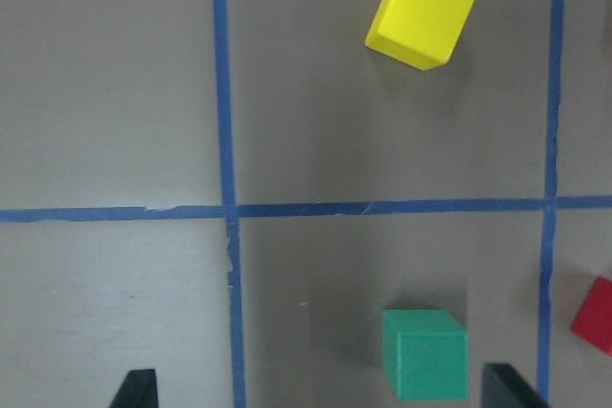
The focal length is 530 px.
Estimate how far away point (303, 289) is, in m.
0.406
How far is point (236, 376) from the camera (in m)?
0.413
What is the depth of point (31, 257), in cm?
39.8
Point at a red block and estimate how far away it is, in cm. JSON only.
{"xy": [605, 322], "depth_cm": 38.3}
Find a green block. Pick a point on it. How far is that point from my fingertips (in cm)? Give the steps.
Where the fingertips would meet: pixel (315, 378), depth ≈ 16.0 cm
Green block: pixel (424, 343), depth ≈ 36.0 cm
Ahead = object depth − fingertip depth = 36.0 − 16.0 = 20.0 cm
Right of the fingertips ≈ 9.0 cm
Down from the fingertips ≈ 4.8 cm
Distance = √(ahead² + right² + down²) = √(20.0² + 9.0² + 4.8²) = 22.5 cm
